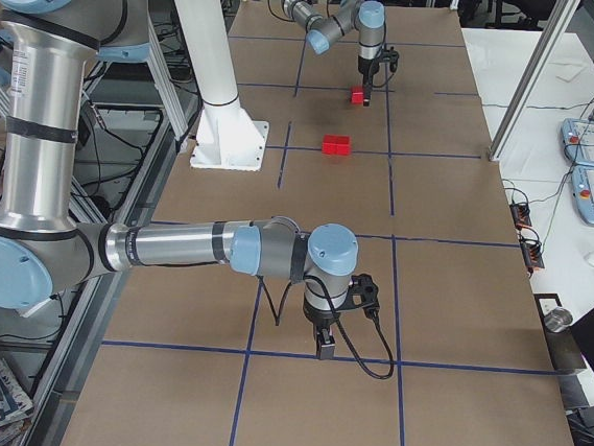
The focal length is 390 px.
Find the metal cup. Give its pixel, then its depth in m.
(556, 320), 1.087 m
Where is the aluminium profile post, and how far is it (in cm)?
(564, 16), 101.5 cm
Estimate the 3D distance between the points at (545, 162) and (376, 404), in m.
1.257
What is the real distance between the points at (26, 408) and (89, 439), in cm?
95.4
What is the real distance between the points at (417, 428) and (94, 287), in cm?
174.8
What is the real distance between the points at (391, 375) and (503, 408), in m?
0.276
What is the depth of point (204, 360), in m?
1.009
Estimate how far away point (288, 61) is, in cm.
183.7
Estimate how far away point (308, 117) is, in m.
1.587
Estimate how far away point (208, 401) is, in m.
0.954
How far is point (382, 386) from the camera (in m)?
0.971
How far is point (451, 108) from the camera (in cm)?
163.0
